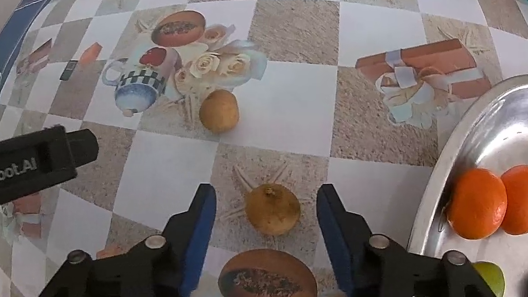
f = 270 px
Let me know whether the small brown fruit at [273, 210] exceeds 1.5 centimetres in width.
yes
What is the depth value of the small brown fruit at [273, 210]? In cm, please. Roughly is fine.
~12 centimetres
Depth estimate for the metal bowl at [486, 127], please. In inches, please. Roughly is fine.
~4 inches
